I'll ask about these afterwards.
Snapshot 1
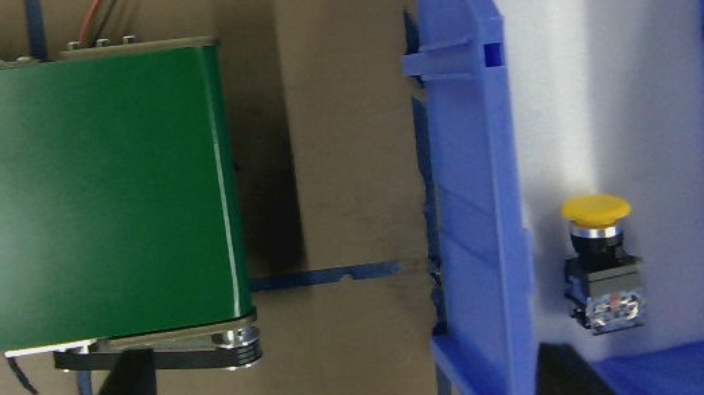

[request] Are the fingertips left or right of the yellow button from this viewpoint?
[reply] Left.
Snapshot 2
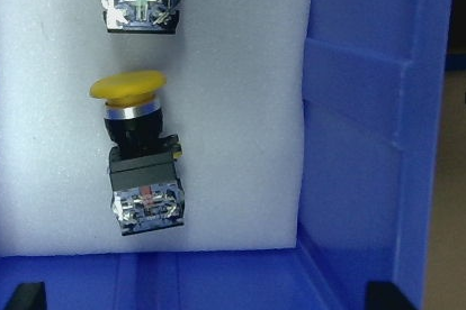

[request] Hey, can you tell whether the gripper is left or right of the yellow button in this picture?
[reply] Right.
